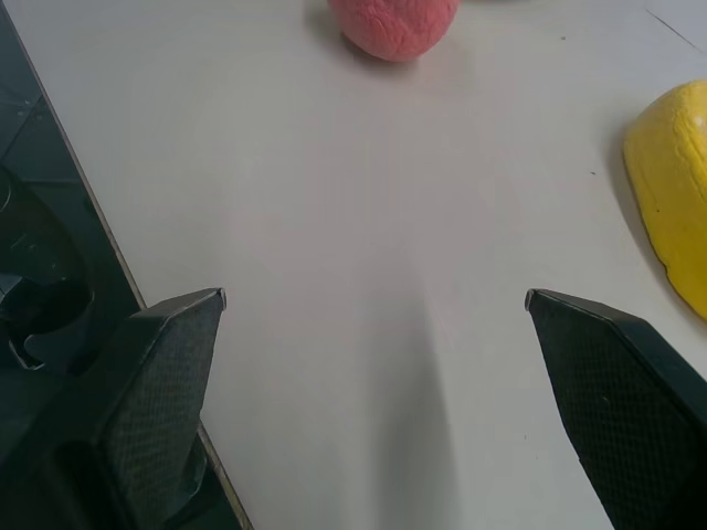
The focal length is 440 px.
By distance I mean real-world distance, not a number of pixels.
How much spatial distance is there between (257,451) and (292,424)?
1.1 cm

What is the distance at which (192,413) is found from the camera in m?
0.080

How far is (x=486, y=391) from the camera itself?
0.137m

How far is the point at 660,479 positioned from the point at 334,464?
78 millimetres

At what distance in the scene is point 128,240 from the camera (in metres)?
0.139

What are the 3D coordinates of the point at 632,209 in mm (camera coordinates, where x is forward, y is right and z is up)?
(200, 132, 25)

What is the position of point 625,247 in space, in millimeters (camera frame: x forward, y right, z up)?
(187, 120, 7)

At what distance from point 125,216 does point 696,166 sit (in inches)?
8.73

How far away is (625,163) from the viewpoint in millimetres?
214

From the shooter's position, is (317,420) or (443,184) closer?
(317,420)

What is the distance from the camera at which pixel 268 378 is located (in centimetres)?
12.5

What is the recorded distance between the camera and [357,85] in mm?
205

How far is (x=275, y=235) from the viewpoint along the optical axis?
15.3 cm

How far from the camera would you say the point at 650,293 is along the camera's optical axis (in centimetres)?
17.6

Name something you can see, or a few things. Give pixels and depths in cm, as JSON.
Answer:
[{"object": "banana", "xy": [676, 182], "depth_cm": 18.2}]

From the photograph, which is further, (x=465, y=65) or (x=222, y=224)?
(x=465, y=65)

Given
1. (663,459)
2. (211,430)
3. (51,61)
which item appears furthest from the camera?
(51,61)
